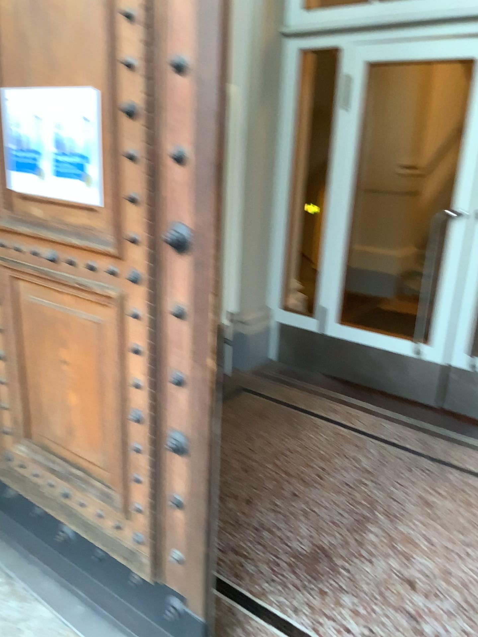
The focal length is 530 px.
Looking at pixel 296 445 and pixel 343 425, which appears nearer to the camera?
pixel 296 445

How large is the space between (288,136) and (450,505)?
8.23 feet

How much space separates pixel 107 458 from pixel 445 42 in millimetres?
2834

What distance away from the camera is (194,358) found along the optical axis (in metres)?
1.33

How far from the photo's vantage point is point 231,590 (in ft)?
6.34

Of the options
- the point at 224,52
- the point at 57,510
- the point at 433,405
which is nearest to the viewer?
the point at 224,52

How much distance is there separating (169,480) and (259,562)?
0.81 metres

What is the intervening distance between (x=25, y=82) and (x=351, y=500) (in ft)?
7.04

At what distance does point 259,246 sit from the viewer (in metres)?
3.76

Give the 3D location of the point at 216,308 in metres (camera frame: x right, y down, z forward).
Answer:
(-0.05, -0.01, 1.24)

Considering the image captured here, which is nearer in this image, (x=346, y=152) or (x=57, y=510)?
(x=57, y=510)

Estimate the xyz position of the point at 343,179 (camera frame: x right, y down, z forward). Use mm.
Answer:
(697, -874, 3492)

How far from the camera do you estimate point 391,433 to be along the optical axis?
10.1ft

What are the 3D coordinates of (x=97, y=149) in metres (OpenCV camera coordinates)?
(-0.38, -0.43, 1.41)

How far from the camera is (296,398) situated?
3.48 meters

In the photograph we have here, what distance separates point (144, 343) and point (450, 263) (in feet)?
7.69

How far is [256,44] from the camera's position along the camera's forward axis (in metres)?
3.34

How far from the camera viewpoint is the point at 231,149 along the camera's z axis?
11.2 ft

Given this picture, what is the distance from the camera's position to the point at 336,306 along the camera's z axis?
3.75m

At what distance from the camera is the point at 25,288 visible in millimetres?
1782

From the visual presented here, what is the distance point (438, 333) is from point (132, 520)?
7.66 feet

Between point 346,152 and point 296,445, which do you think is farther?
point 346,152

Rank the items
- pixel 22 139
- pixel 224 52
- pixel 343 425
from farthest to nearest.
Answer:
pixel 343 425
pixel 22 139
pixel 224 52
